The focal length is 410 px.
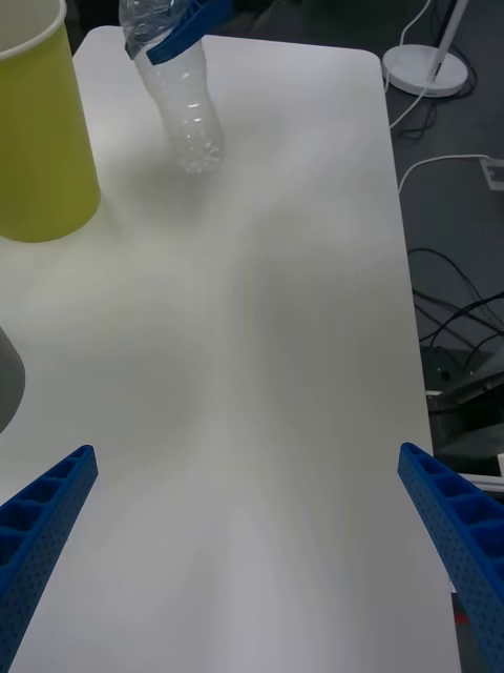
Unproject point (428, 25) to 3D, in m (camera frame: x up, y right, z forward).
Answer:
(1.961, 1.119, 2.565)

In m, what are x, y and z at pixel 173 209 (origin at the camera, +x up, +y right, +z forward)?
(0.181, -0.108, 0.579)

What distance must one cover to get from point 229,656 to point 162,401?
0.229 m

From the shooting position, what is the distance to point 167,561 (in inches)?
14.18

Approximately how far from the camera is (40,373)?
0.447 metres

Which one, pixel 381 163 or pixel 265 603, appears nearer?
pixel 265 603

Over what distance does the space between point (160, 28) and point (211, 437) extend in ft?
1.273

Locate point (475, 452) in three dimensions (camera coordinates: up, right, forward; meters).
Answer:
(-0.195, 0.384, 0.701)

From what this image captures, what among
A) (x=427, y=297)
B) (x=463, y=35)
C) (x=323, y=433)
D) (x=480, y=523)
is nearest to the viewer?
(x=480, y=523)

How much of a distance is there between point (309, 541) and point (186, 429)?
155mm

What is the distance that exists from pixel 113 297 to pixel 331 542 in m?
0.358

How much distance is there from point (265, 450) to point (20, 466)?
239 millimetres

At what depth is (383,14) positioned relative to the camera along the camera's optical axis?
2.577 metres

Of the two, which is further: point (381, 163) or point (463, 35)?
point (463, 35)

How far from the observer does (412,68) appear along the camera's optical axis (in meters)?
2.235

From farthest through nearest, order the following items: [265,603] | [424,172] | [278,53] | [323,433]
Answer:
[424,172]
[278,53]
[323,433]
[265,603]

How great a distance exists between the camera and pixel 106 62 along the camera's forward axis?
2.568 ft

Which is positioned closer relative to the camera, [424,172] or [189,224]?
[189,224]

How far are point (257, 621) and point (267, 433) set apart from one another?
159mm

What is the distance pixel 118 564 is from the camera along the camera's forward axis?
35.9 centimetres

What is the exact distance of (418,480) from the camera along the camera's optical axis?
0.483 ft

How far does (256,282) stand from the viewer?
0.511m

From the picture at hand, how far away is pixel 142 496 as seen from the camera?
0.386 meters
